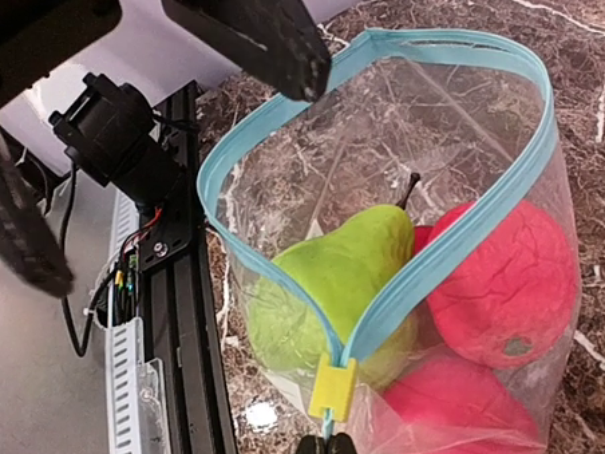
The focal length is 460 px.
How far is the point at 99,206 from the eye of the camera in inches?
21.81

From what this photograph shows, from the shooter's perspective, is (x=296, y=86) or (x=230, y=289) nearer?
(x=296, y=86)

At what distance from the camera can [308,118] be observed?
44.5 centimetres

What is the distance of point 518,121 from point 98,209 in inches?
19.40

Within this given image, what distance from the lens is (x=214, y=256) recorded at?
397 millimetres

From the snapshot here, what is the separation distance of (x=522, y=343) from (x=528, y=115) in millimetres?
230

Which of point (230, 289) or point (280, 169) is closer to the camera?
point (230, 289)

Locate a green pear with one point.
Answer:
(324, 288)

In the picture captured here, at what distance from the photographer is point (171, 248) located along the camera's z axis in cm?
42.0

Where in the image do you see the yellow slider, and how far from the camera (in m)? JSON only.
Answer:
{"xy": [335, 390], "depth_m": 0.092}

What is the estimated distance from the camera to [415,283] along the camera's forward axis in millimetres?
103

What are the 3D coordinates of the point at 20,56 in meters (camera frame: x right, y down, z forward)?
(-0.079, -0.047, 0.105)

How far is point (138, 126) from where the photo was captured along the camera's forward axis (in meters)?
0.40

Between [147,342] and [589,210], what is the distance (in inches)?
14.20

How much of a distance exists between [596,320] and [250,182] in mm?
316

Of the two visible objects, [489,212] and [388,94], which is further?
[388,94]

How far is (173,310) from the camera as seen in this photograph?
1.284 feet

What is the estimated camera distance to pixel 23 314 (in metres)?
0.52

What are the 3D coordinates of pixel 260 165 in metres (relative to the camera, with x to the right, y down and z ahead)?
(-0.041, -0.059, 0.438)
